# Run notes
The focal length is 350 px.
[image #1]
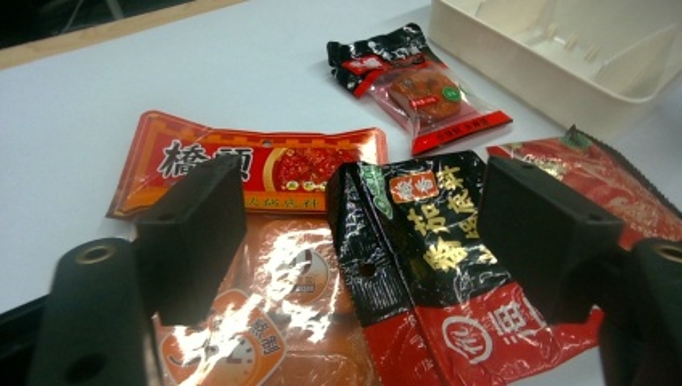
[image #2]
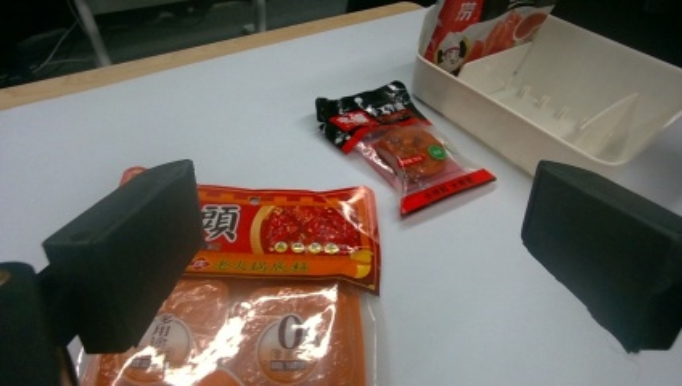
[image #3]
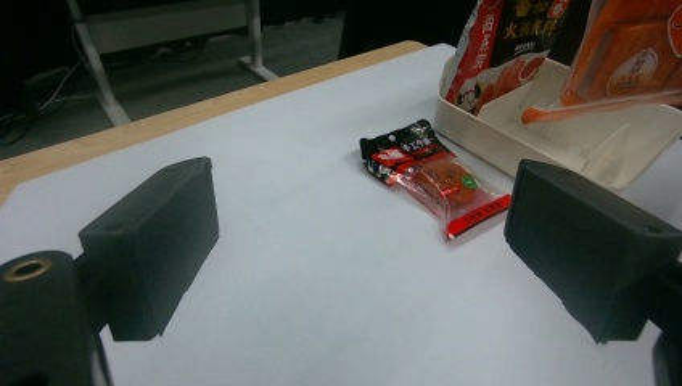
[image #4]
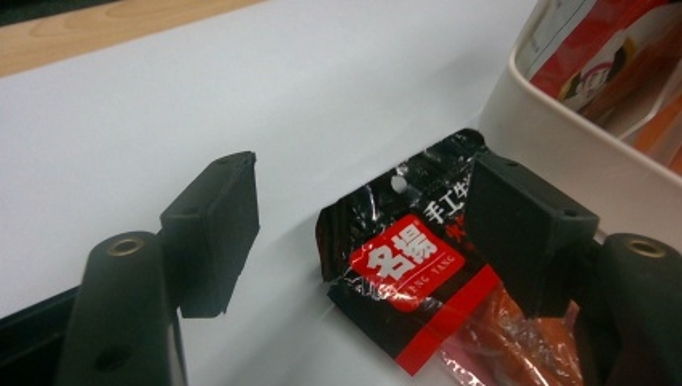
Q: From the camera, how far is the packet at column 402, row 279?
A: Looks like 13.3 centimeters.
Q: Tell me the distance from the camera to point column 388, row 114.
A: It's 21.2 centimeters away.
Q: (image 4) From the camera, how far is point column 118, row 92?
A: About 18.2 centimeters from the camera.
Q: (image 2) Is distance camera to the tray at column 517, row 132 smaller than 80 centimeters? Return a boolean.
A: True
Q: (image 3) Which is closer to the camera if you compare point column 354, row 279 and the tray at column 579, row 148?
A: Point column 354, row 279 is closer.
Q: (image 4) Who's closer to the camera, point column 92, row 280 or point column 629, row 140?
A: Point column 92, row 280 sits closer.
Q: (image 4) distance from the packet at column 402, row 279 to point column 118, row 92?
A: approx 17.2 centimeters
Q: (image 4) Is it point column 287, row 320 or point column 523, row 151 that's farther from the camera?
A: Probably point column 523, row 151.
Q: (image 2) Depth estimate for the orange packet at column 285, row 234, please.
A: Looks like 24.8 centimeters.
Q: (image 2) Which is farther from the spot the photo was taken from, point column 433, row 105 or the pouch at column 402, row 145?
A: Point column 433, row 105 sits farther back.
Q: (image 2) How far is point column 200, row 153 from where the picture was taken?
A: Roughly 30.5 centimeters.
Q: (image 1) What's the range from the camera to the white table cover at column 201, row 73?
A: 33.3 centimeters, roughly.
